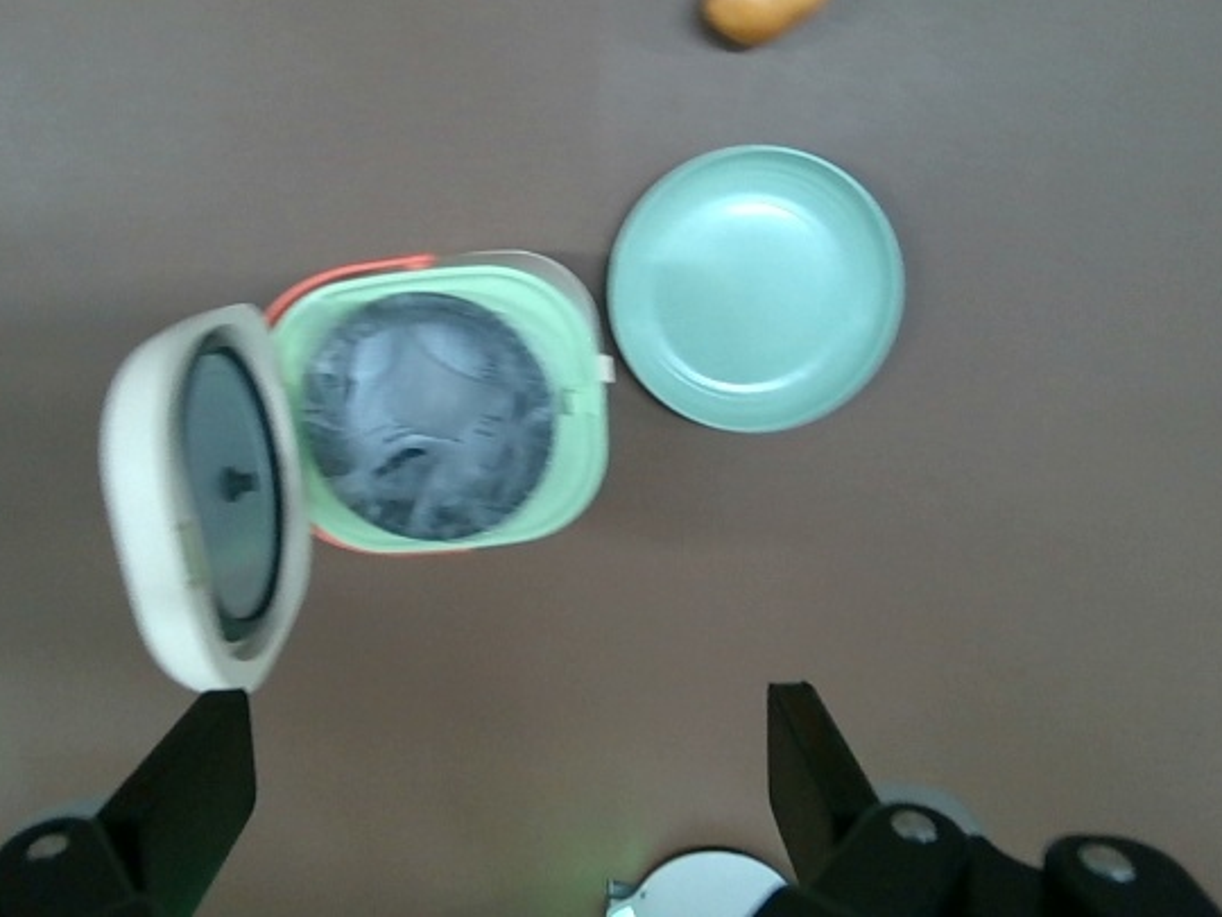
### For my lab report, what is the width of the plate located at <756, 277> in inches? Leave out the unit.
8.0

### How far from the camera would you say the plate located at <756, 277> is in inches? Leave out the unit.
24.4

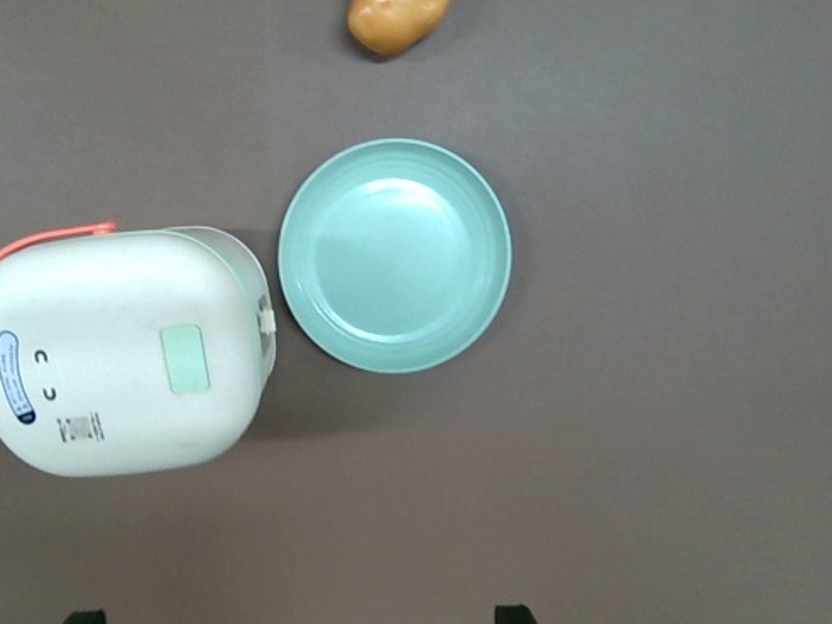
### How far from the camera would you say the plate located at <396, 235> is in inches? Leave out the unit.
22.5

